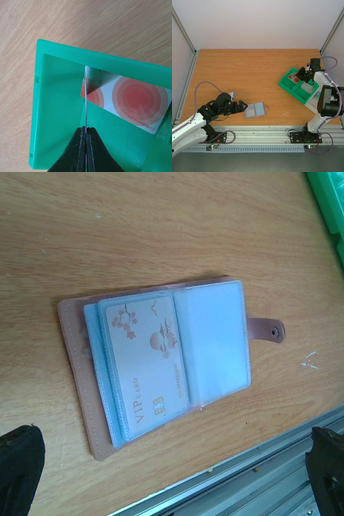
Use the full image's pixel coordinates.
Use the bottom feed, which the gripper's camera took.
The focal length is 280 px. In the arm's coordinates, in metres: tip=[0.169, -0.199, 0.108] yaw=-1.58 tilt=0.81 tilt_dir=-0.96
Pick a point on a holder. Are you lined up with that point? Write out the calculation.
Holder: pixel (80, 381)
Spot straight below the gripper: (70, 395)
Error right in the image ~ 0.005 m
Error up in the image ~ 0.008 m
Image right, in the arm's axes = (cos(yaw), sin(yaw)) = (cos(-1.58), sin(-1.58)) = (-0.009, -1.000)
Image up, in the arm's axes = (-sin(yaw), cos(yaw)) = (1.000, -0.009)
Move = error right * image right + error up * image up = 0.005 * (-0.009, -1.000) + 0.008 * (1.000, -0.009) = (0.008, -0.005) m
New position = tip + move = (0.169, -0.199) + (0.008, -0.005) = (0.177, -0.204) m
Length of the move = sqrt(0.008**2 + (-0.005)**2) = 0.009 m
Lined up (within 0.02 m)? 0.009 < 0.02, so yes
